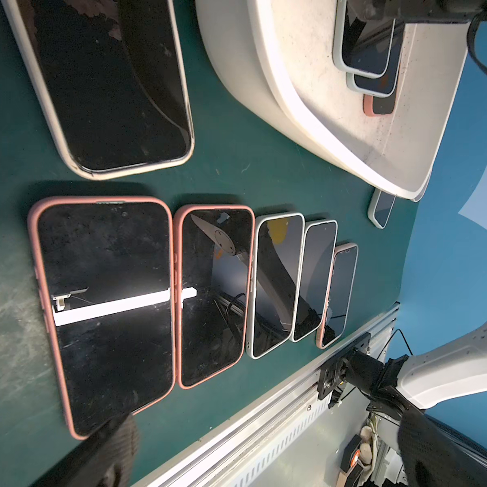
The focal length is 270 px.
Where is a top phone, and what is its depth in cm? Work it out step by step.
Location: (102, 58)
Edges: (36, 92), (183, 67)
Apparent size = sqrt((183 - 36)^2 + (92 - 67)^2) = 149 px
Physical size ≈ 7.6 cm
Depth = focal length * physical size / apparent size = 270 * 7.6 / 149 = 13.8 cm
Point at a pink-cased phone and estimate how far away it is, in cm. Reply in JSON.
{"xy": [59, 200], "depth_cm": 13.9}
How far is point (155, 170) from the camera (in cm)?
17.7
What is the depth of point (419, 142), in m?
0.366
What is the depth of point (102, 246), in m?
0.159
